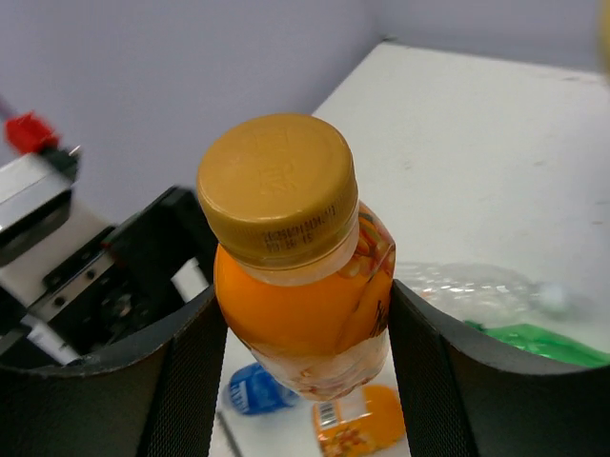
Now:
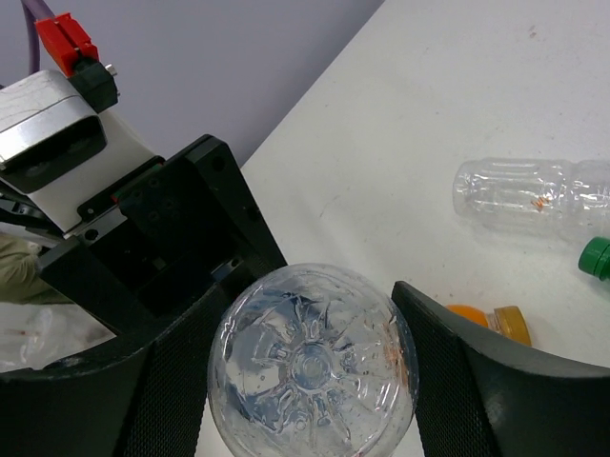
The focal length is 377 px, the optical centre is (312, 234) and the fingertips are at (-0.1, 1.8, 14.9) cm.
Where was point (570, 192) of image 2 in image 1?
[443, 287]
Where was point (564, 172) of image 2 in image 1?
[436, 272]
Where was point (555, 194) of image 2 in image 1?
[434, 289]
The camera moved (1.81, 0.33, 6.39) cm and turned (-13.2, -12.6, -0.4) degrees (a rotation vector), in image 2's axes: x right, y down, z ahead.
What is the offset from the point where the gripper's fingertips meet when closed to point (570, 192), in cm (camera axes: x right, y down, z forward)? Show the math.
Same point in image 1: (443, 287)
Lens distortion: small, but the parallax is too slight for a reliable depth
Depth by eye ≈ 29.5 cm
Right of the camera ≈ 20.5 cm
Down from the camera ≈ -3.3 cm
From the fingertips = (right, down, depth) − fingertips = (20.5, -3.3, 29.5) − (-0.1, 1.8, 14.9) = (20.6, -5.1, 14.6) cm
Would closing now pinch that exact spot? no
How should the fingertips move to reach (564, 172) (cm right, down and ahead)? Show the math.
Same point in image 1: (436, 272)
Lens distortion: small, but the parallax is too slight for a reliable depth
Depth by eye ≈ 30.1 cm
Right of the camera ≈ 20.5 cm
Down from the camera ≈ -5.0 cm
From the fingertips = (right, down, depth) − fingertips = (20.5, -5.0, 30.1) − (-0.1, 1.8, 14.9) = (20.6, -6.8, 15.2) cm
Would closing now pinch that exact spot? no
